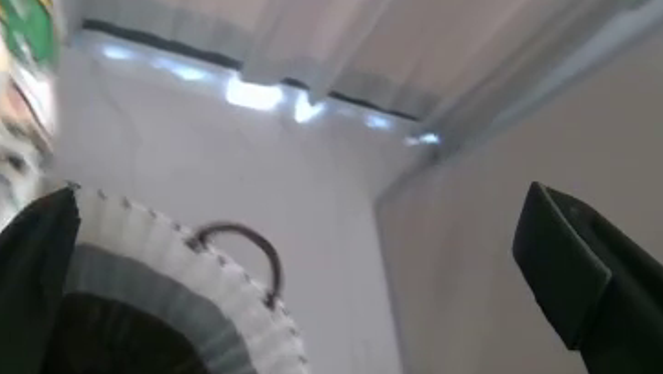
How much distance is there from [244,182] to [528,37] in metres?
0.805

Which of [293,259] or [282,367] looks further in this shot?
[293,259]

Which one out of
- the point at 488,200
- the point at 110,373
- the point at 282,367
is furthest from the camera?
the point at 488,200

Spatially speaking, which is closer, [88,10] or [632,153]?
[632,153]

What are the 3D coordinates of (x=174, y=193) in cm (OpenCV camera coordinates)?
(-35.7, 1.5, 132.2)

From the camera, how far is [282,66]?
1577mm

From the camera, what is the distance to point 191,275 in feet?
2.798

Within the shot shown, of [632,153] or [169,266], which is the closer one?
[169,266]

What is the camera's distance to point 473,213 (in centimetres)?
135.3

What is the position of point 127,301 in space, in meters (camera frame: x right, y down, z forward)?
(-0.344, 0.193, 0.959)

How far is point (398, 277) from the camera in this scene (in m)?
1.494

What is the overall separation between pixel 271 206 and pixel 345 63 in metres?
0.417

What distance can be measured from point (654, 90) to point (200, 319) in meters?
0.851

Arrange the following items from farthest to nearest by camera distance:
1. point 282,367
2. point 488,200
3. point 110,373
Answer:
point 488,200, point 110,373, point 282,367

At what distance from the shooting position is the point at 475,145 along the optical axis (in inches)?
55.00

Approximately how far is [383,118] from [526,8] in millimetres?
457

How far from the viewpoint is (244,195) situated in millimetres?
1411

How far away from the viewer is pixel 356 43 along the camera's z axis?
4.916 ft

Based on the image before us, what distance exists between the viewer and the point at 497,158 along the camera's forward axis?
52.58 inches

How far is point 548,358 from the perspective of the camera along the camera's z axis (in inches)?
44.15

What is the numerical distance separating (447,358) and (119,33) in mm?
1080

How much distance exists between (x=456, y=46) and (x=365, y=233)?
1.817 ft

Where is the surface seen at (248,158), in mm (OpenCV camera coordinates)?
(-209, -69, 1466)
